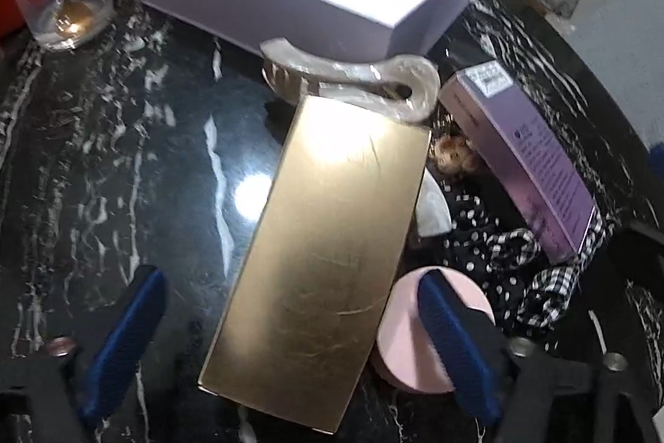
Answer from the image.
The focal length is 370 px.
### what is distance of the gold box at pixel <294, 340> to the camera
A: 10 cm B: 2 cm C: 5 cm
A

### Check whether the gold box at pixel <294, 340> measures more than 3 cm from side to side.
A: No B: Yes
B

